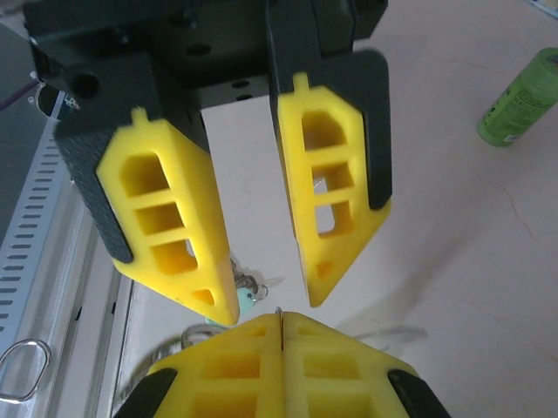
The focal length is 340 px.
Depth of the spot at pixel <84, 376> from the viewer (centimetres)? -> Estimated at 28 cm.
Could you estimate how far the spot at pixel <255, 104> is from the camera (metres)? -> The camera is 0.44 m from the spot at pixel <255, 104>.
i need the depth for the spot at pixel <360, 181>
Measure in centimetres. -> About 9 cm from the camera.
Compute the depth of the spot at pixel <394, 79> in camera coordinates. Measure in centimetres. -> About 47 cm from the camera.
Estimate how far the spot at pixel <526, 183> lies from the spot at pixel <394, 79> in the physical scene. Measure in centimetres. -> Around 21 cm, point to point.
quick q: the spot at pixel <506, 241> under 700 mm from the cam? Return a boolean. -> true
